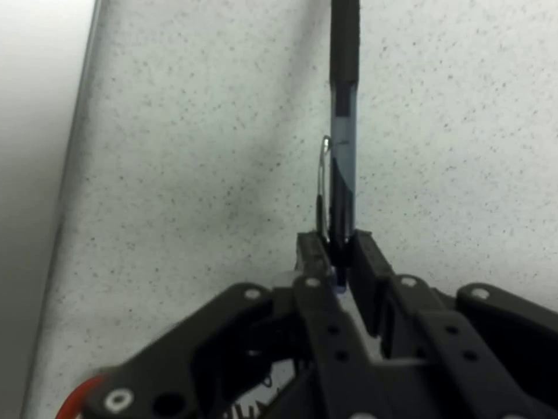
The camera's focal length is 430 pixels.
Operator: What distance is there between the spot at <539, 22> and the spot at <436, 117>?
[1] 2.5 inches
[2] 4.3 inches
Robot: [1] 2.5 inches
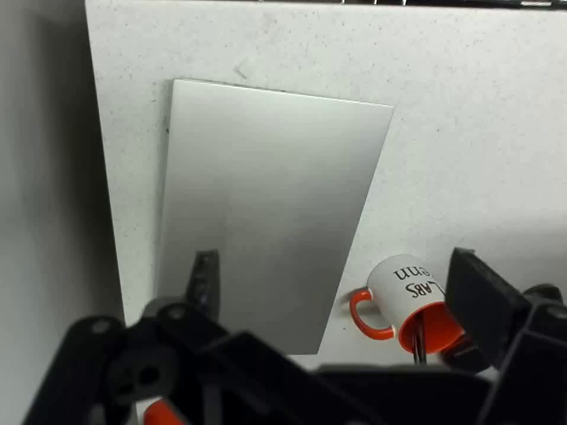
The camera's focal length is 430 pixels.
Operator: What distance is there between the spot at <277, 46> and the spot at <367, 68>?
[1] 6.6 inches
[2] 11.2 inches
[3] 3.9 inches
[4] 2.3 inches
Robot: [3] 3.9 inches
